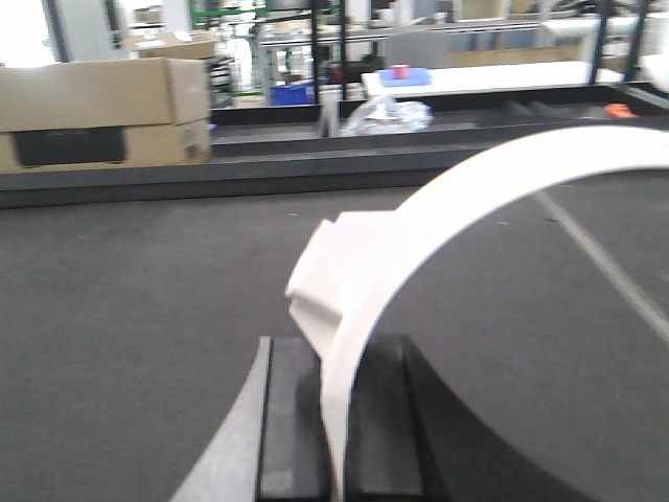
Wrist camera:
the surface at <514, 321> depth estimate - 68.1 cm
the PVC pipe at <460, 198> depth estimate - 10.3 cm
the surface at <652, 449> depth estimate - 48.8 cm
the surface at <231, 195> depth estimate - 111.6 cm
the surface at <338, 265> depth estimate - 10.1 cm
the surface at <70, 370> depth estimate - 64.0 cm
